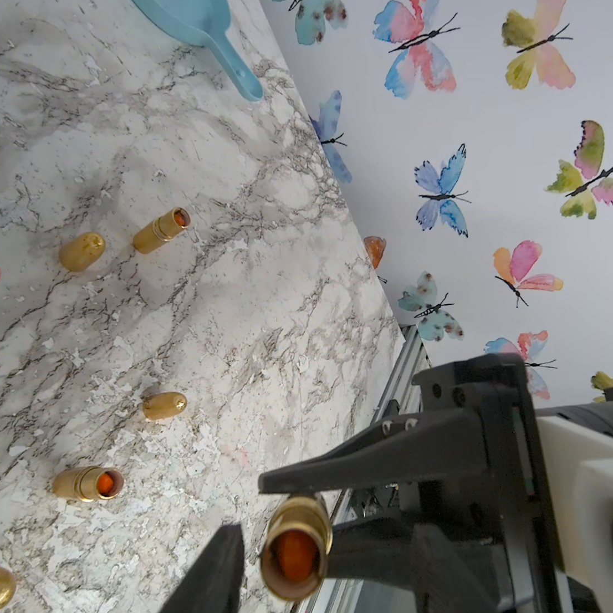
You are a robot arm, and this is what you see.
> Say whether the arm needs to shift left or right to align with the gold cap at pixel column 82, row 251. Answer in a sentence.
For alignment with the gold cap at pixel column 82, row 251, the direction of travel is left.
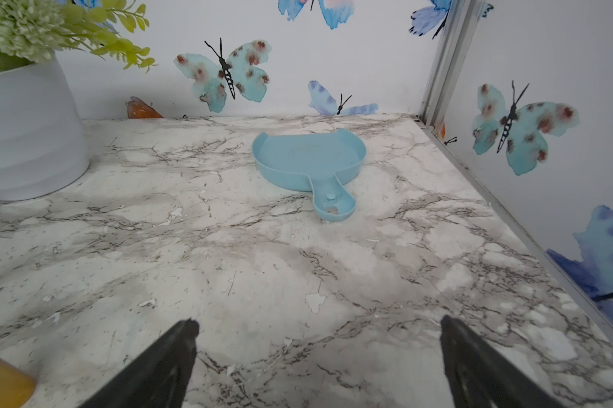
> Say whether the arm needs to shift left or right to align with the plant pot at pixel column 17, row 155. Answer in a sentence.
For alignment with the plant pot at pixel column 17, row 155, the direction of travel is left.
